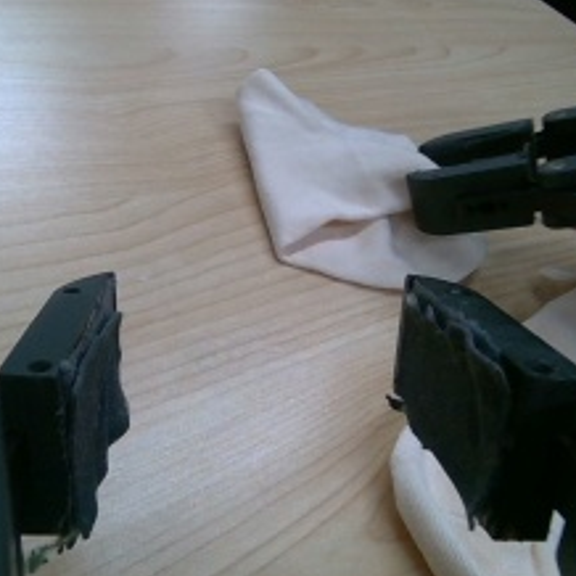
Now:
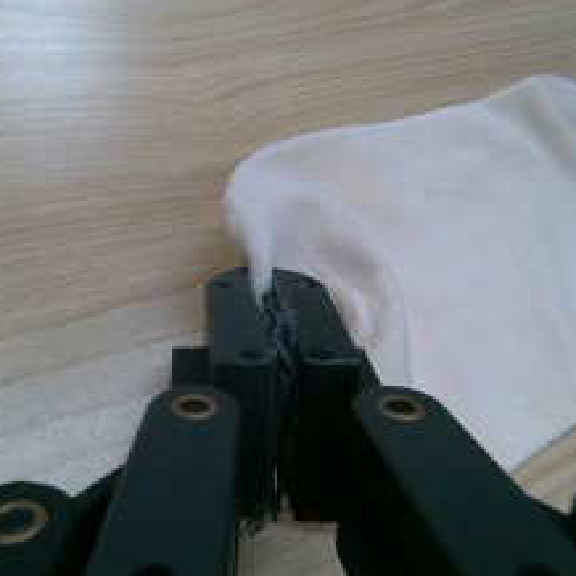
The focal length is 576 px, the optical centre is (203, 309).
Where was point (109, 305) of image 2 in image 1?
[53, 218]
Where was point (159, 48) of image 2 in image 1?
[87, 84]
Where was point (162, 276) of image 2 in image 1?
[87, 205]
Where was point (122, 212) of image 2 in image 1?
[61, 171]
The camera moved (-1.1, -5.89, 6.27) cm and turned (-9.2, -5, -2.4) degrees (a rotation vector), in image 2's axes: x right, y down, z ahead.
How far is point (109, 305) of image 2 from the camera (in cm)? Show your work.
Same point in image 1: (53, 218)
Lens distortion: small
Corrected for the turn = (53, 218) rotated by (9.2, 5, 2.4) degrees = (107, 117)
Parallax in y = 117 - 305 = -188 px
Pixels from centre = 117 - 309 = -192 px
Depth = (focal length × move down - pixels from centre × move ahead) / parallax = (576 × (-5.89) - (-192) × 6.27) / (-188) = (-3392.64 - (-1203.84)) / (-188) = -2188.8 / (-188) = 11.6 cm
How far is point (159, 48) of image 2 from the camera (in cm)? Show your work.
Same point in image 1: (87, 84)
Lens distortion: small
Corrected for the turn = (87, 84) rotated by (9.2, 5, 2.4) degrees = (143, -31)
Parallax in y = -31 - 48 = -79 px
Pixels from centre = -31 - 309 = -340 px
Depth = (focal length × move down - pixels from centre × move ahead) / parallax = (576 × (-5.89) - (-340) × 6.27) / (-79) = (-3392.64 - (-2131.8)) / (-79) = -1260.84 / (-79) = 16.0 cm
